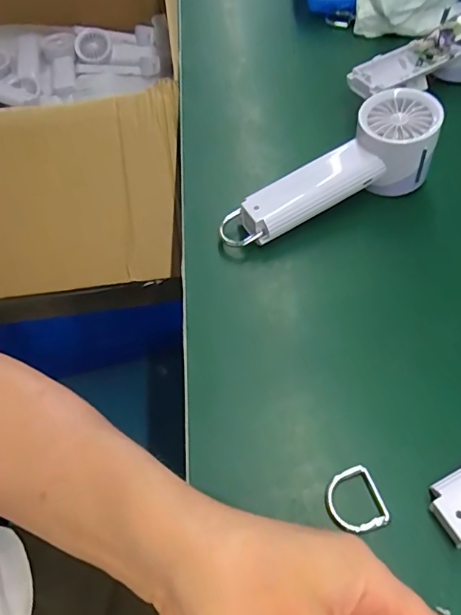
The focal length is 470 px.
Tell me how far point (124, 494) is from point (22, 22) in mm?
959

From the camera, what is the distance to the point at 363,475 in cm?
27.8

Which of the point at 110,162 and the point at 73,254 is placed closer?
the point at 110,162

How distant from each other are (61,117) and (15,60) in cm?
47.8

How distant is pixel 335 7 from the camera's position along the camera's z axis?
1.875 ft

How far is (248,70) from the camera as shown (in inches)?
24.40

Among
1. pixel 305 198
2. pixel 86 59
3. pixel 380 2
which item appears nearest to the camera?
pixel 305 198

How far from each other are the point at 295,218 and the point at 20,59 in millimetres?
786

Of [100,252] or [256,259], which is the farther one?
[100,252]

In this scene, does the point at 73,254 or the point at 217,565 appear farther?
the point at 73,254

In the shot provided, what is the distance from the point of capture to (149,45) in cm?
84.3

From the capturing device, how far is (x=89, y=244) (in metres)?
0.67

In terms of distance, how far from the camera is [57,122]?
1.753 feet

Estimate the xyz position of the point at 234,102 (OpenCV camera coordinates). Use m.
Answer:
(0.005, -0.277, 0.633)

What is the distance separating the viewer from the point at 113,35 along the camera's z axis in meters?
0.86

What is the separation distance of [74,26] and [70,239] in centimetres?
46.0

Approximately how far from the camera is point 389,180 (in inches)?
15.28

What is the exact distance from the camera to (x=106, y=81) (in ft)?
2.72

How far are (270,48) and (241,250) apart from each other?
370 millimetres

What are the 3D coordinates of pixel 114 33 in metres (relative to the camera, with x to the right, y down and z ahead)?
(-0.214, -0.502, 0.862)

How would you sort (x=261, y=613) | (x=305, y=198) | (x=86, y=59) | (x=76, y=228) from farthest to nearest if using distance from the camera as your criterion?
(x=86, y=59) > (x=76, y=228) > (x=305, y=198) > (x=261, y=613)

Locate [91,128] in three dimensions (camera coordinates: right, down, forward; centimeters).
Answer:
(-16.1, -20.8, 54.7)

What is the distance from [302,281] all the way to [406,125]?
0.15 m
